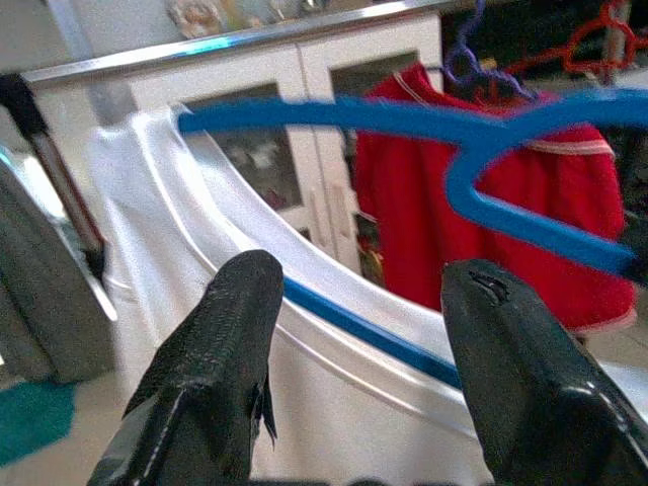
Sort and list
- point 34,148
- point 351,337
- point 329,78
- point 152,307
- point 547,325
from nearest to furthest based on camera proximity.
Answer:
point 547,325 < point 351,337 < point 152,307 < point 34,148 < point 329,78

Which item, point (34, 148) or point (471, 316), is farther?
point (34, 148)

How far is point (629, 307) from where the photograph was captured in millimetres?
450

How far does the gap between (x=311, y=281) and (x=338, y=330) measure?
0.02m

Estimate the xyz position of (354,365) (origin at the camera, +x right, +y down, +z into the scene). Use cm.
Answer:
(0.8, 3.8, 13.2)

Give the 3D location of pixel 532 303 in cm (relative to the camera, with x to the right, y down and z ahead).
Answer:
(3.6, 1.0, 7.4)

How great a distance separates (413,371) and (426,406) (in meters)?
0.01

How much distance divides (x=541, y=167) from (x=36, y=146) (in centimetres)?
52.0

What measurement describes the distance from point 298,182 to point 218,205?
905 millimetres

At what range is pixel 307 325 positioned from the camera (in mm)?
136

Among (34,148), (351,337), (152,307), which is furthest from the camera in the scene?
(34,148)

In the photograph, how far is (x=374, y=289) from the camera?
13.9 centimetres

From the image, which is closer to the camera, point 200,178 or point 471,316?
point 471,316

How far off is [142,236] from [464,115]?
4.69 inches

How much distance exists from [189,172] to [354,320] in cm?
7.7

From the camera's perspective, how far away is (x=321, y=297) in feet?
0.44

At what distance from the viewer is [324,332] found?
0.442 ft

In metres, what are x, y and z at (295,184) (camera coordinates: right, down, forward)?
(-0.085, -0.156, 1.058)

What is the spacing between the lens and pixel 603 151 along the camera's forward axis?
1.376ft

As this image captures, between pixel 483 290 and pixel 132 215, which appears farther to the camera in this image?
pixel 132 215

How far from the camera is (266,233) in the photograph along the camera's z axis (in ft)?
0.48

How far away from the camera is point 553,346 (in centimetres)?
6.4

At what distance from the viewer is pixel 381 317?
5.20 inches
